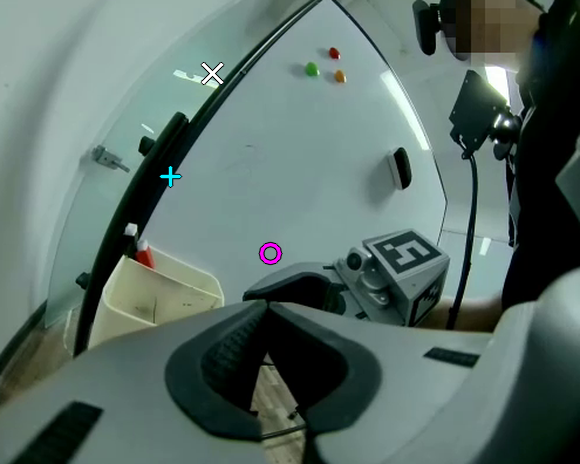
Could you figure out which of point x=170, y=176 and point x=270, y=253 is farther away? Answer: Point x=270, y=253 is the farther one.
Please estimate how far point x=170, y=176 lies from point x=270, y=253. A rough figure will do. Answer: Somewhere around 184 mm.
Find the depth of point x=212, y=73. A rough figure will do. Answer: I'd estimate 807 mm.
